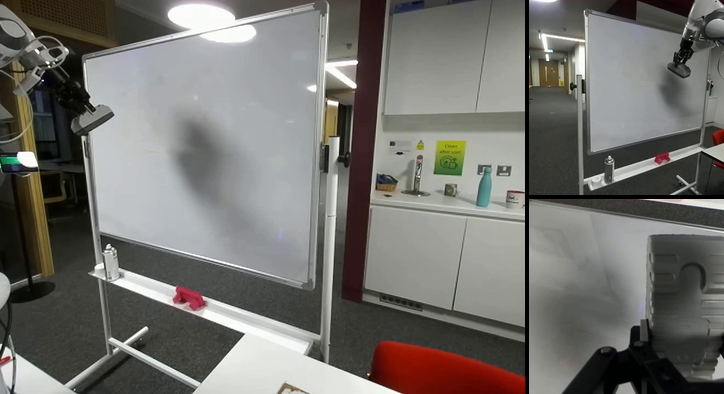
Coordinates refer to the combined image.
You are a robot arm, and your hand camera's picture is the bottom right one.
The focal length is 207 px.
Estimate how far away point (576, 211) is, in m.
0.781
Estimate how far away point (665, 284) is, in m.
0.137
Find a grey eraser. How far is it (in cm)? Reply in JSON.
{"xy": [690, 303], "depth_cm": 14.3}
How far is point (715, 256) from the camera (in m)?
0.135
